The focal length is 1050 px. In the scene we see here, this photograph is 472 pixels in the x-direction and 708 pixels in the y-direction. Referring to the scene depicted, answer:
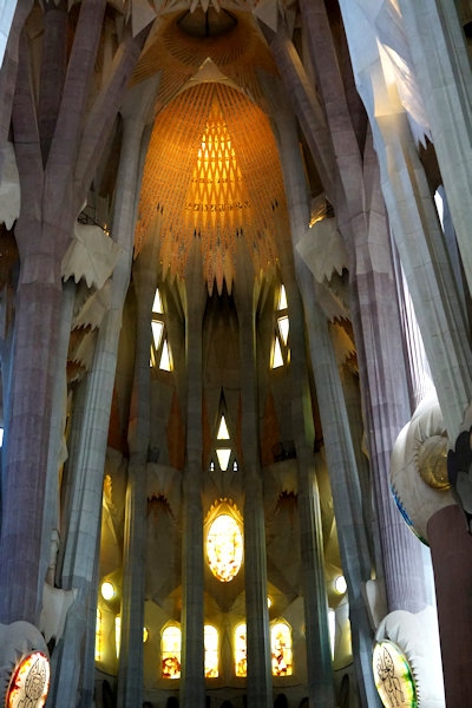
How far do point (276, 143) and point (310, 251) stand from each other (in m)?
4.54

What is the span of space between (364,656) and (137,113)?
1240 cm

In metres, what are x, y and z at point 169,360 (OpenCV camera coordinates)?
(-1.78, 0.17, 28.02)

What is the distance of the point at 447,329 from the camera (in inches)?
451

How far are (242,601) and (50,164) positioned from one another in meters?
12.3

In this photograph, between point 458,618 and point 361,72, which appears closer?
point 458,618

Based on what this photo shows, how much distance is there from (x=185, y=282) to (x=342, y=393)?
8528mm

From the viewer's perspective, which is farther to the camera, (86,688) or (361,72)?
(86,688)

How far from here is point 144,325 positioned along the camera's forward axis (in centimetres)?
2592

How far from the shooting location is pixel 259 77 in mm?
23641

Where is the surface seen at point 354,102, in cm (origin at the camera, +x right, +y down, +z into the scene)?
(220, -467, 1945)

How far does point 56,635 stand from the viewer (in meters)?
16.5

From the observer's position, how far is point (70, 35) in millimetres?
21703

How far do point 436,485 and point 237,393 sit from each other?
16.2m

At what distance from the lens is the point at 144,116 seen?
75.6 feet

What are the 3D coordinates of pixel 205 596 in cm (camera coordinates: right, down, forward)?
(-74, 596, 2583)

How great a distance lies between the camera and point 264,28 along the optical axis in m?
21.7

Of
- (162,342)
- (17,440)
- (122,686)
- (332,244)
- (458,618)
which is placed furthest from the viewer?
(162,342)

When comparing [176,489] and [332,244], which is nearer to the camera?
[332,244]

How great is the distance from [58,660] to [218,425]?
11.5 metres

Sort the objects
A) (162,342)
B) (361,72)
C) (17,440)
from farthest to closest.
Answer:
(162,342)
(17,440)
(361,72)

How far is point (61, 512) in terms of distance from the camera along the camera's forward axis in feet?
62.6

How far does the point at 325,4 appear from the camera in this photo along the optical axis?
69.5 ft
